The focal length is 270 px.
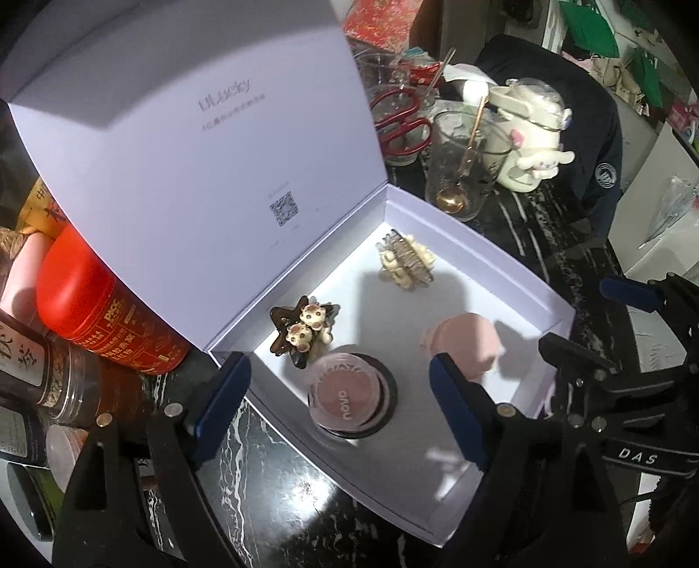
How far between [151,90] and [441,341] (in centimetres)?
25.3

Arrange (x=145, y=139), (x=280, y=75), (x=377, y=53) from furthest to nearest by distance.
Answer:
(x=377, y=53)
(x=280, y=75)
(x=145, y=139)

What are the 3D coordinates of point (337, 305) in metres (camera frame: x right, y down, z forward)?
(-0.003, 0.024, 0.253)

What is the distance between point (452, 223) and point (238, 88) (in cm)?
20.7

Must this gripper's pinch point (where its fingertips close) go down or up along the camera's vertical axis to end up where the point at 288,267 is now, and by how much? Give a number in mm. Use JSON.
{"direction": "up", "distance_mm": 45}

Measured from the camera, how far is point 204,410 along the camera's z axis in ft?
0.237

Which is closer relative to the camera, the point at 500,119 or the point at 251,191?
the point at 251,191

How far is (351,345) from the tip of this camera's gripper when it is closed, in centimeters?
10.6

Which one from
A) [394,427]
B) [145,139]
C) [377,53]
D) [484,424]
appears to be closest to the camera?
[484,424]

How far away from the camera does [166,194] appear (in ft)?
0.396

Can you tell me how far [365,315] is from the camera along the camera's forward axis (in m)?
0.247

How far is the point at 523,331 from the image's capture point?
0.225 metres

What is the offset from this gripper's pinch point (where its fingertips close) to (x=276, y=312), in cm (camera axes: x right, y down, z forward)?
(-5.2, -0.8, 8.4)

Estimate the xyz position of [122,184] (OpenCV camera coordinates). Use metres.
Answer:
(-0.115, -0.050, 0.099)

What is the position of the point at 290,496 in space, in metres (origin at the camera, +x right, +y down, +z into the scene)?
(-0.043, 0.186, 0.171)

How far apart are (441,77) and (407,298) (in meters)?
0.530

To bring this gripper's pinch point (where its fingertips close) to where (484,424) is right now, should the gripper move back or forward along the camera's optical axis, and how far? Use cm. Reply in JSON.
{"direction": "back", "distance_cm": 6.5}

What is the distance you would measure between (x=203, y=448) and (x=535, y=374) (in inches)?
9.76

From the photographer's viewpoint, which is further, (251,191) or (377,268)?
(377,268)

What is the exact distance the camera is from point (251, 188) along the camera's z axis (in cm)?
15.8

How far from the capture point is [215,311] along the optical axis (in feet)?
0.571

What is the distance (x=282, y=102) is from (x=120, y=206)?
0.118 meters

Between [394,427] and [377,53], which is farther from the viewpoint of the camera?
[377,53]

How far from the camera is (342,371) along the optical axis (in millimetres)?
182

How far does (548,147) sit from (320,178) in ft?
0.969

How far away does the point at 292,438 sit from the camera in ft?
0.516

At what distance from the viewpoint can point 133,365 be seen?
7.13 inches
